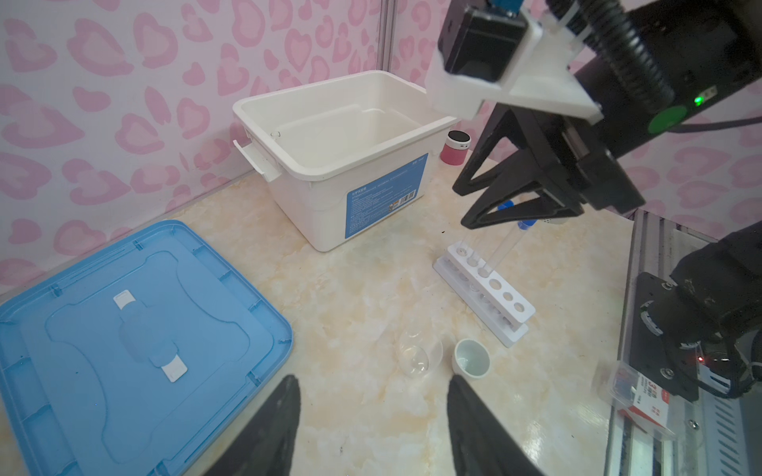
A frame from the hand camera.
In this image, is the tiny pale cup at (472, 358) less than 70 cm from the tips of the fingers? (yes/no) yes
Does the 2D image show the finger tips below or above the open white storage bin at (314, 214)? In the 2D image, the finger tips are below the open white storage bin at (314, 214).
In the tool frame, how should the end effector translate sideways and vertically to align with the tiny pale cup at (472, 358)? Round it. The gripper should go 14 cm right and 20 cm down.
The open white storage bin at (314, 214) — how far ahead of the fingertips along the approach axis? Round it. Roughly 30 cm.
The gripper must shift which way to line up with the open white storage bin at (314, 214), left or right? I'd say left.
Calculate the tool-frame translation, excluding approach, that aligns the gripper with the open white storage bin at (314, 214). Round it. Shift 8 cm left and 6 cm down.
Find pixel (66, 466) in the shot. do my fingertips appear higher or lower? The fingertips are higher in the shot.
